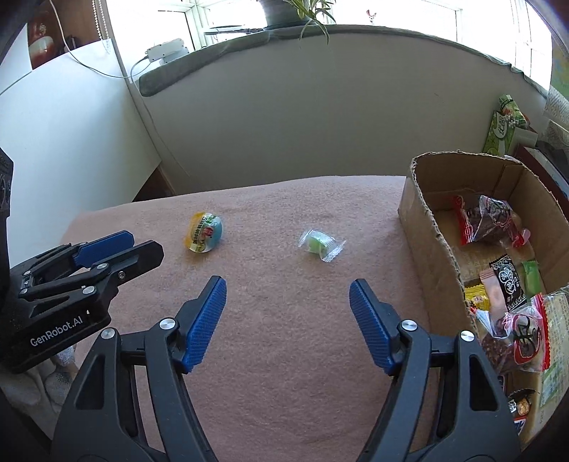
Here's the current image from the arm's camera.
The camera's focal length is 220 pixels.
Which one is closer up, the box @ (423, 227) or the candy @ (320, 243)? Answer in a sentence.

It looks like the box is nearer.

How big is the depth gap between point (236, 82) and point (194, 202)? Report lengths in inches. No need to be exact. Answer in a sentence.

That's about 9 inches.

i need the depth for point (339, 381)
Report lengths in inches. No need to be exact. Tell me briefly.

About 4 inches.

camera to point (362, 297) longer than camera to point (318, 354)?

No

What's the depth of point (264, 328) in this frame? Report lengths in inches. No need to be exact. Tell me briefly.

Somewhere near 6 inches.

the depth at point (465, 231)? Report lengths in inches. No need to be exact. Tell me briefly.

Roughly 5 inches.

